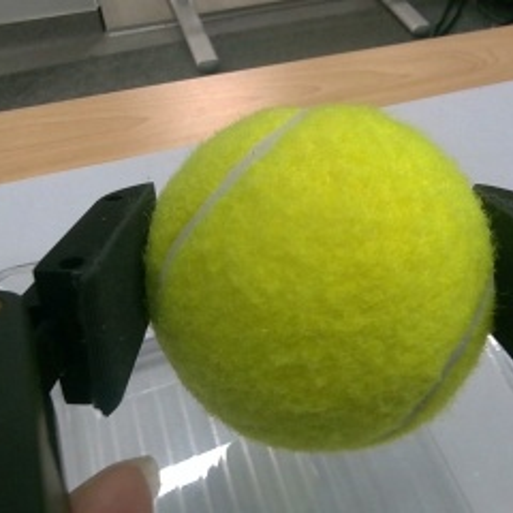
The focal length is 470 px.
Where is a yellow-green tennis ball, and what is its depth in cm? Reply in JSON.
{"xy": [321, 251], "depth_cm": 7.6}
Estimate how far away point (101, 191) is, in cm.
28.0
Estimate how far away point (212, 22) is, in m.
1.649
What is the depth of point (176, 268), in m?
0.086
